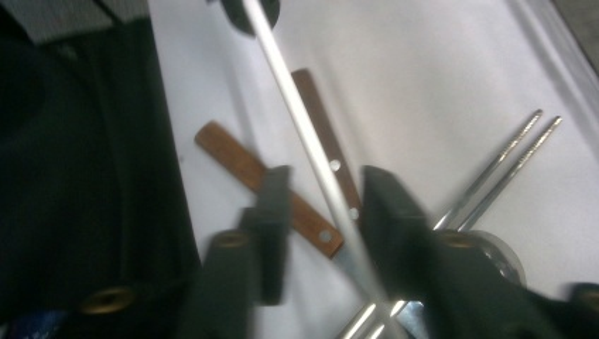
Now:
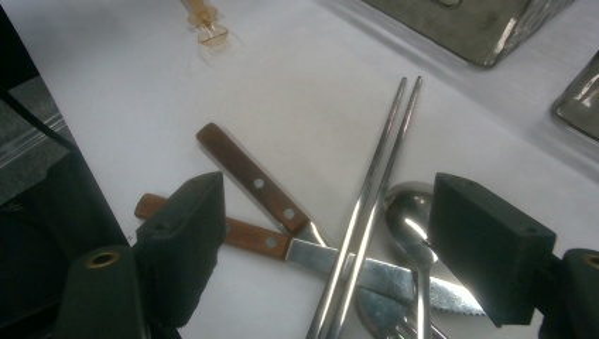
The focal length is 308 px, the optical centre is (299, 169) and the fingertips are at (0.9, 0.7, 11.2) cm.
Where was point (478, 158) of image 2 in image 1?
[570, 241]
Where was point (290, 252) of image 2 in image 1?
[338, 254]
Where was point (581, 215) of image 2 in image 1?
out of view
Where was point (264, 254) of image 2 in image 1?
[314, 246]
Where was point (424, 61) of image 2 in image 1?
[573, 99]
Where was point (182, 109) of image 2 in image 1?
[279, 33]
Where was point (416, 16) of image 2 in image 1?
[596, 35]
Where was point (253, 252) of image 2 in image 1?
[303, 236]
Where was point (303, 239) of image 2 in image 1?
[353, 250]
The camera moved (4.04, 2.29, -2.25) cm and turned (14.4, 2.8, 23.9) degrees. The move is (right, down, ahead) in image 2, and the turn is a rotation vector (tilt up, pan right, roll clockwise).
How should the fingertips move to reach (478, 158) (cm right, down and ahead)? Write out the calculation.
Same point in image 1: (570, 241)
Lens distortion: small
Without the rotation = (570, 241) rotated by (-14.4, -2.8, -23.9) degrees = (577, 203)
Disparity in x = 577 − 478 = 99 px
Pixels from centre = 577 − 299 = 278 px
Depth = (focal length × move right − pixels from centre × move ahead) / disparity = (308 × 4.04 − 278 × (-2.25)) / 99 = (1244.32 − (-625.5)) / 99 = 1869.82 / 99 = 18.9 cm
Right of the camera = (x − centre x) × depth / focal length = (478 − 299) × 18.9 / 308 = 11.0 cm
Down from the camera = (y − centre y) × depth / focal length = (158 − 169) × 18.9 / 308 = -0.7 cm
Offset = (right, down, depth) − fingertips = (11.0, -0.7, 18.9) − (0.9, 0.7, 11.2) = (10.1, -1.4, 7.7) cm
Between the fingers? no
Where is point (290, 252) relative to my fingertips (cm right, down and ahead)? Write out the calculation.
Same point in image 1: (338, 254)
Lens distortion: small
Without the rotation = (338, 254) rotated by (-14.4, -2.8, -23.9) degrees = (377, 319)
Disparity in x = 377 − 290 = 87 px
Pixels from centre = 377 − 299 = 78 px
Depth = (focal length × move right − pixels from centre × move ahead) / disparity = (308 × 4.04 − 78 × (-2.25)) / 87 = (1244.32 − (-175.5)) / 87 = 1419.82 / 87 = 16.3 cm
Right of the camera = (x − centre x) × depth / focal length = (290 − 299) × 16.3 / 308 = -0.5 cm
Down from the camera = (y − centre y) × depth / focal length = (252 − 169) × 16.3 / 308 = 4.4 cm
Offset = (right, down, depth) − fingertips = (-0.5, 4.4, 16.3) − (0.9, 0.7, 11.2) = (-1.4, 3.7, 5.1) cm
Between the fingers? no
